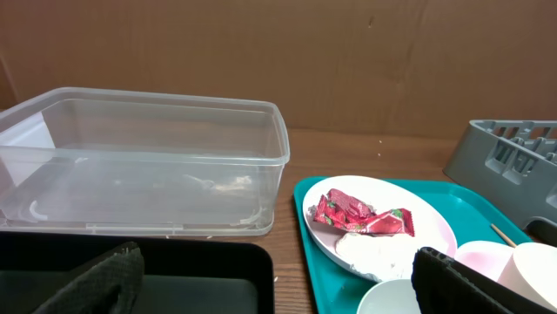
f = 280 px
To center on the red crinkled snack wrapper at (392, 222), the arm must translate right.
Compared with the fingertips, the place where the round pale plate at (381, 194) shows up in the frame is higher.
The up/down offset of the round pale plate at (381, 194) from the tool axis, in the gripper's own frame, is 16 cm down.
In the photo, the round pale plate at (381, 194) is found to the right of the gripper.
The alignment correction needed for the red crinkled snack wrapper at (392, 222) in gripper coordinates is 13 cm right and 14 cm down.
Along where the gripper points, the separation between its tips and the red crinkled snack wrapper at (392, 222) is 20 cm.
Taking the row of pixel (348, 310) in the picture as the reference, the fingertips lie above it.
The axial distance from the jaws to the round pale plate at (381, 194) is 28 cm.
